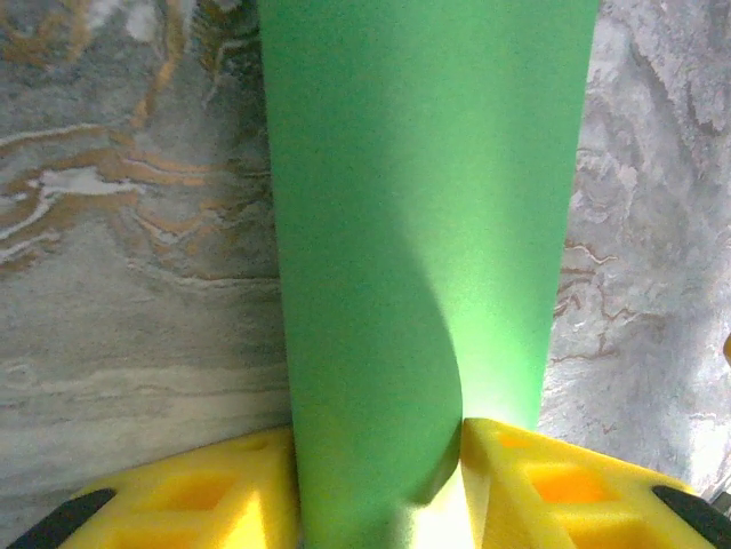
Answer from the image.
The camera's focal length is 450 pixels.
What left-right shift would put the TCP in line with the paper seen at 423,229? No need to be exact.

Looks like 7 millimeters right.

Give the vertical distance between the gripper's pointing direction and the paper seen at 423,229 in the hand-mounted camera view. No need to be exact.

Nudge it 48 millimeters up.

